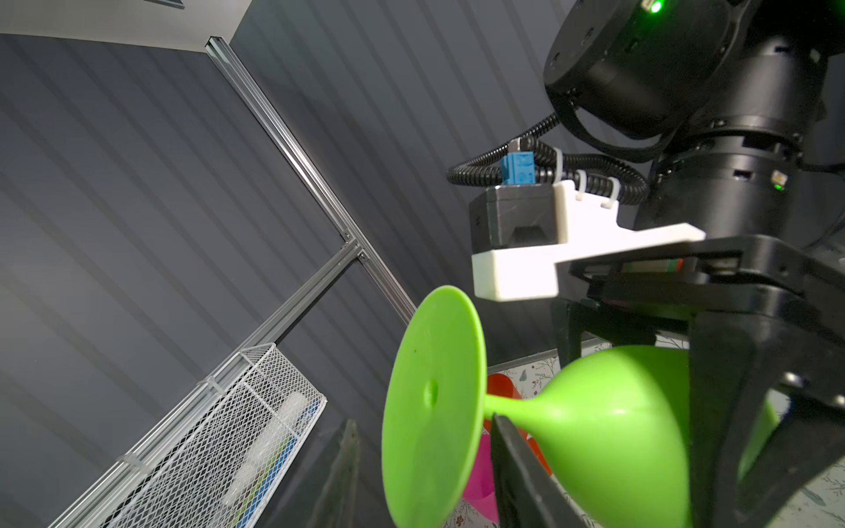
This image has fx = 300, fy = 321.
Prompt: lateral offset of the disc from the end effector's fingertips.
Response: right by 0.3 in

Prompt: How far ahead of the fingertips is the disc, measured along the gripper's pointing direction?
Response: 0.5 in

